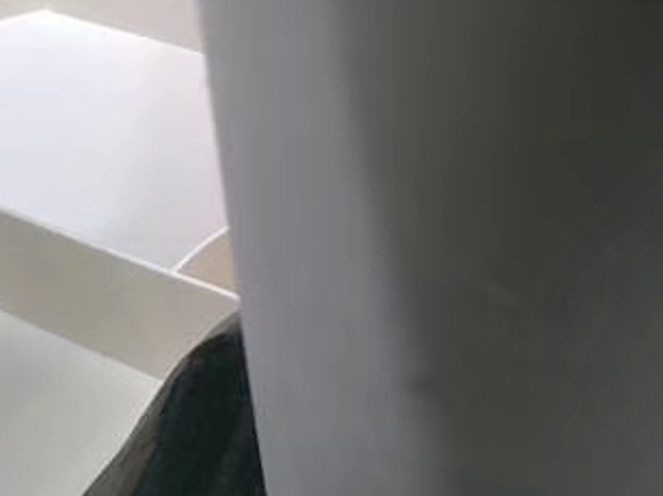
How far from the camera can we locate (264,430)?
0.202 feet

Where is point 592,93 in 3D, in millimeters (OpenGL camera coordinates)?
(14, 8, -46)

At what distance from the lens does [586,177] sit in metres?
0.049

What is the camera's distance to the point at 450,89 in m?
0.049

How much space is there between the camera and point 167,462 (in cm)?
6.3

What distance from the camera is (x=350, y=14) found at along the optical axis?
1.98 inches

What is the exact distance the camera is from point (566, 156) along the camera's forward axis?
0.158 ft

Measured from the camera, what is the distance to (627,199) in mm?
49

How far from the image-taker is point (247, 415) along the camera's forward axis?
2.59 inches

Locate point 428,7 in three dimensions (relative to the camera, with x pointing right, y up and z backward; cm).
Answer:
(0.5, 1.3, -4.8)

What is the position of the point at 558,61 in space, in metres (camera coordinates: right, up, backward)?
(0.012, 0.010, -0.046)

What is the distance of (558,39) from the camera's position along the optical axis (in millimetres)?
46
